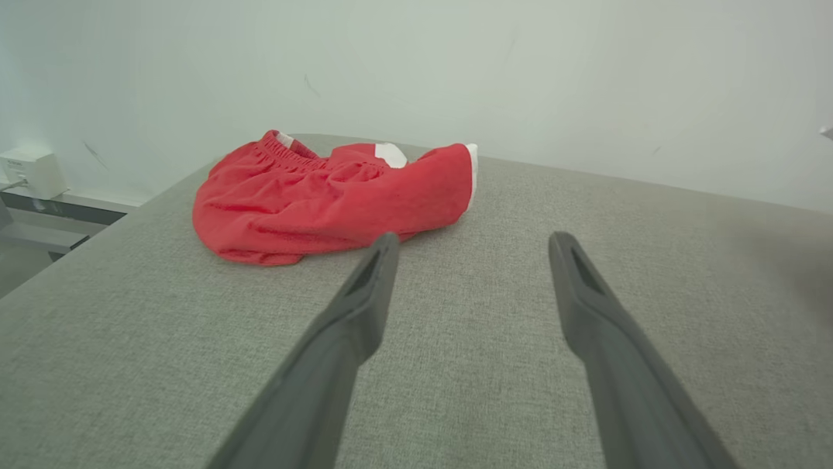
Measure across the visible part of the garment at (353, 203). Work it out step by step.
Actual span ≈ 22.0 cm
Endpoints: (198, 192), (464, 211)
Span in the image = √((464 - 198)² + (211 - 192)²) = 267 px
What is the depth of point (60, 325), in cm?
20.8
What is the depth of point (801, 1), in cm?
50.7
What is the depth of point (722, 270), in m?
0.313
